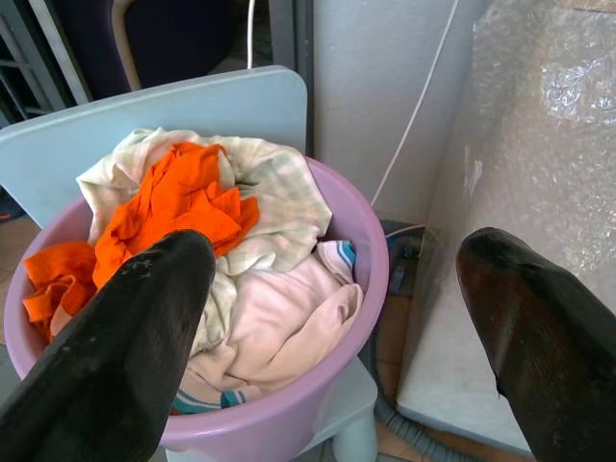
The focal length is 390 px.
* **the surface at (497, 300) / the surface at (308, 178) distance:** 38.4cm
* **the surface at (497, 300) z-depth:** 8.3cm
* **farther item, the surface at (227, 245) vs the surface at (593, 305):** The surface at (227, 245)
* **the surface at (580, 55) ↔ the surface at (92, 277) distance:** 43.1cm
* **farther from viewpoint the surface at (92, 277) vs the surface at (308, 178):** The surface at (308, 178)
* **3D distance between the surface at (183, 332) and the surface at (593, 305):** 7.8cm
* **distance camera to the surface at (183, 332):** 8.3cm
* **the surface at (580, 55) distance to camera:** 27.3cm
